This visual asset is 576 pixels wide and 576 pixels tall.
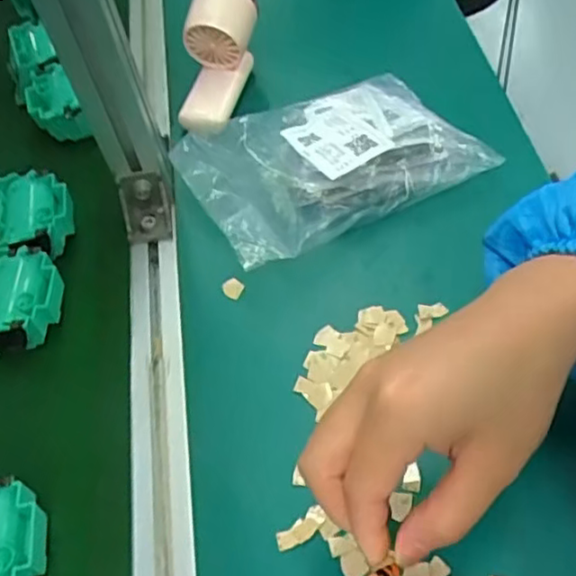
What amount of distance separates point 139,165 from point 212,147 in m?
0.060

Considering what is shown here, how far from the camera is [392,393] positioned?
26.1 cm

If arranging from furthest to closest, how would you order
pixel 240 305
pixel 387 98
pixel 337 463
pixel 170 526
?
pixel 387 98
pixel 240 305
pixel 170 526
pixel 337 463

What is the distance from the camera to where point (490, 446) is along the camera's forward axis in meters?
0.267

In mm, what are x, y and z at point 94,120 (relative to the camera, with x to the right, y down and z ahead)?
(-138, -120, 470)

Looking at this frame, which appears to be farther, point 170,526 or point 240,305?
point 240,305

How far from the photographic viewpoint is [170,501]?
0.400m

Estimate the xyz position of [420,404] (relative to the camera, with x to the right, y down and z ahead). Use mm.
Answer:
(52, 46, 257)

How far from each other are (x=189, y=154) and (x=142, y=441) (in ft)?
0.745

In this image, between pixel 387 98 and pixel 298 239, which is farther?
pixel 387 98

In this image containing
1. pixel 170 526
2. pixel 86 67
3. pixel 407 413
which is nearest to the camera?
pixel 407 413

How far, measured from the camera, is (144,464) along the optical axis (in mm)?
415

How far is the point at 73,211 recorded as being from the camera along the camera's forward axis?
525mm

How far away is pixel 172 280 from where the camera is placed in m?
0.501

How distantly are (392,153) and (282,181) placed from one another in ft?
0.284

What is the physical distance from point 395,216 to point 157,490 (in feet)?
0.856

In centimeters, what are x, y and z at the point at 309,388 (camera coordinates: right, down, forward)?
(1.4, 6.6, 43.1)

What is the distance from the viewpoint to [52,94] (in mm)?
582

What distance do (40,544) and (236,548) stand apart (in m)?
0.113

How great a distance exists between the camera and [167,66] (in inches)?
25.11

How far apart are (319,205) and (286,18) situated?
1.875 ft

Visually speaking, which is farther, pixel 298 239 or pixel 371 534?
pixel 298 239

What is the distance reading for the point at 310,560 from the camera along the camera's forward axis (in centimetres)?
36.9
